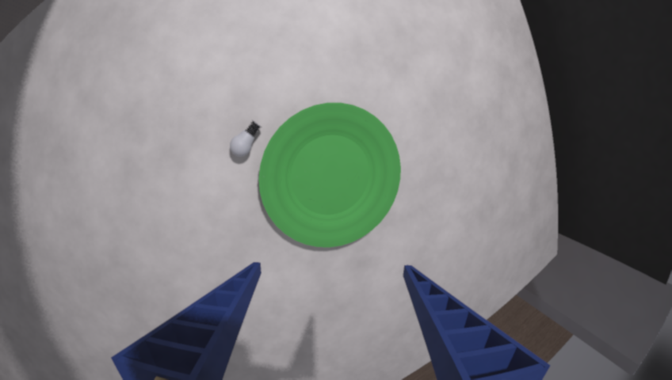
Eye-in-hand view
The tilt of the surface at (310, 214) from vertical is 66°.
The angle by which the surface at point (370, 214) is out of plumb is 71°.
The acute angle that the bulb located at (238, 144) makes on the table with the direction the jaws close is 52°.
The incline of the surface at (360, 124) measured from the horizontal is 19°.
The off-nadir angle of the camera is 23°.
